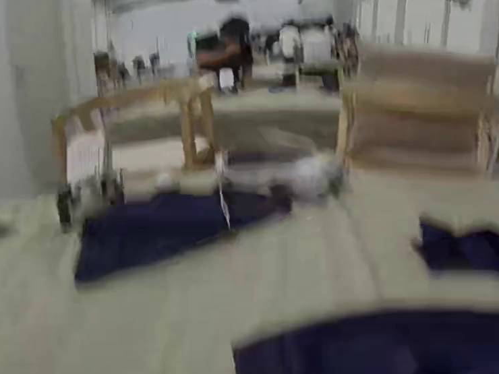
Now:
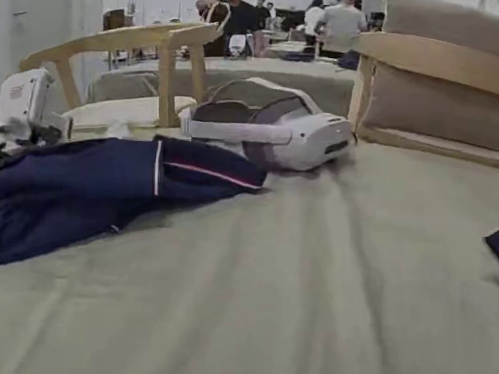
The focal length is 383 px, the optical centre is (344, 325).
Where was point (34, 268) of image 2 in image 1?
[153, 276]
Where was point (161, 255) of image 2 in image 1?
[240, 261]
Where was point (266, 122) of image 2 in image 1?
[283, 168]
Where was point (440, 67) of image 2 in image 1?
[407, 101]
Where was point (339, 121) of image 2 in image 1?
[335, 159]
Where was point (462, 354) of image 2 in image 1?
[424, 297]
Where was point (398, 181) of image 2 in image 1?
[382, 199]
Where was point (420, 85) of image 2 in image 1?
[393, 115]
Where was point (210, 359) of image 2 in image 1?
[287, 309]
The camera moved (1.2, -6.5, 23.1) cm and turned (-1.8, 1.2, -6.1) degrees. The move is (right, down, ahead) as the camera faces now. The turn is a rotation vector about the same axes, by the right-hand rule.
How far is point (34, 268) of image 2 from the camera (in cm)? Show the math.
Same point in image 1: (153, 276)
Lens distortion: too large to triangulate
Estimated depth ≈ 28.9 cm
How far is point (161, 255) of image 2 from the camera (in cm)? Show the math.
Same point in image 1: (240, 261)
Lens distortion: too large to triangulate
Estimated depth ≈ 32.7 cm
